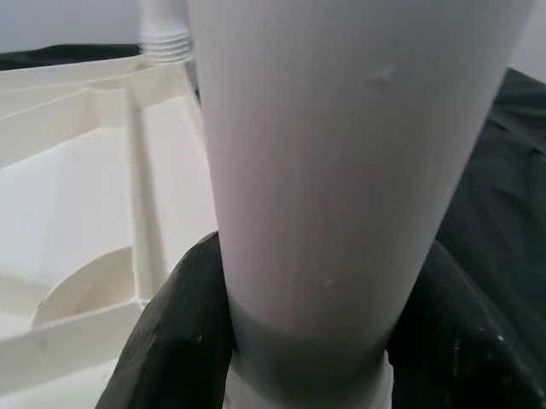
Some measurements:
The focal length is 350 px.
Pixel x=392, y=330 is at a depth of six centimetres.
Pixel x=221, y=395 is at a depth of six centimetres.
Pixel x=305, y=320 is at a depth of six centimetres.
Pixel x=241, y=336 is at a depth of seven centimetres.
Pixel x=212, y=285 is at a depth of six centimetres.
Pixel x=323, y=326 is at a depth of six centimetres.
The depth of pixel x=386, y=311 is six centimetres.
